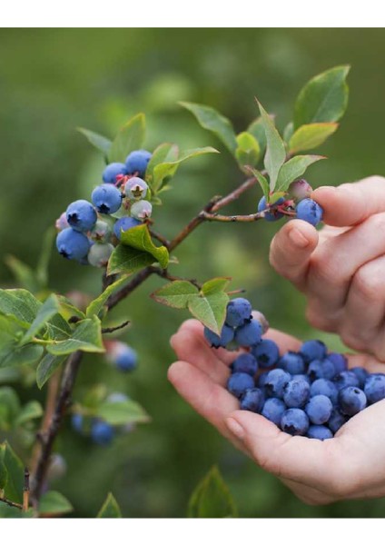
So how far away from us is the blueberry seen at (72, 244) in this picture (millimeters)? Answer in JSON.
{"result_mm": 488}

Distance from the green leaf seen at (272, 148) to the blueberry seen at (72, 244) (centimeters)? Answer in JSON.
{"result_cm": 10}

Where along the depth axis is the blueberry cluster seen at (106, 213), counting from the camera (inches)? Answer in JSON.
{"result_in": 19}

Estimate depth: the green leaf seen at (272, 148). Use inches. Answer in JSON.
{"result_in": 19}

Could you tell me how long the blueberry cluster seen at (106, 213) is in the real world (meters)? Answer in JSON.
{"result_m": 0.06}

